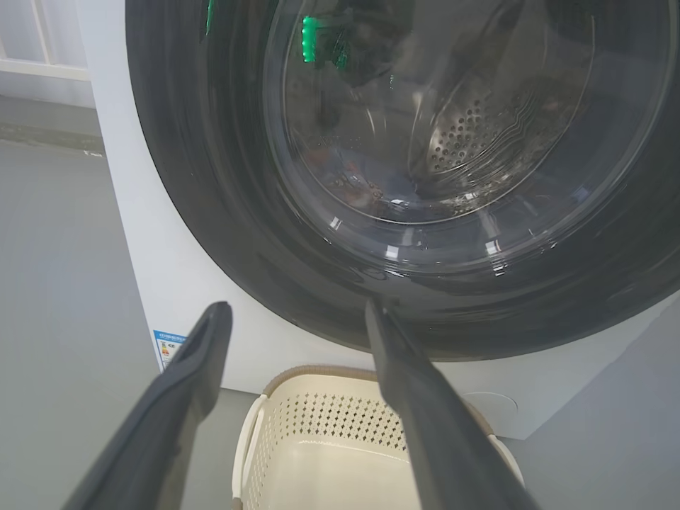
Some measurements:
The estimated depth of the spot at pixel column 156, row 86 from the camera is 0.24 m.
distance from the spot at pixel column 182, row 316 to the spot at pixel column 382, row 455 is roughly 0.35 m
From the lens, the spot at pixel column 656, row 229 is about 0.28 m away.
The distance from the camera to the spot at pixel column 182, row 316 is 0.42 m.
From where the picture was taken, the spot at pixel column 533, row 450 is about 0.56 m away.
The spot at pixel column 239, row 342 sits 0.45 m from the camera.
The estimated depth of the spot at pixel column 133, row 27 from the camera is 0.22 m.
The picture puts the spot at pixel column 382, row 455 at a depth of 0.51 m.
